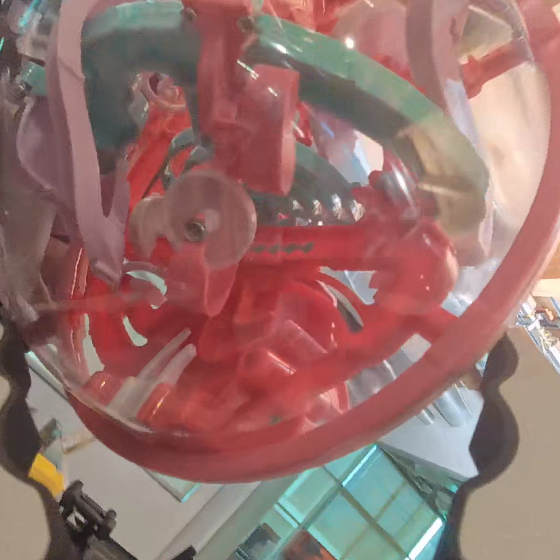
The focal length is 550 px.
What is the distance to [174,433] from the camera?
11.1 cm

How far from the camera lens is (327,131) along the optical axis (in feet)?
0.35

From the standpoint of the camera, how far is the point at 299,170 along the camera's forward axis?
0.352 feet

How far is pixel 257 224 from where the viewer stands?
0.11 meters

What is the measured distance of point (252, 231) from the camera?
10.8 centimetres

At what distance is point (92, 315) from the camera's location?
0.373ft

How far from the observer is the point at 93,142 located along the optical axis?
0.361 ft

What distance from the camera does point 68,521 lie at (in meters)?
1.25

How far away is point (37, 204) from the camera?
116 mm

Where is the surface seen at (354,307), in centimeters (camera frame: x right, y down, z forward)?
(1.4, 0.6, 10.9)
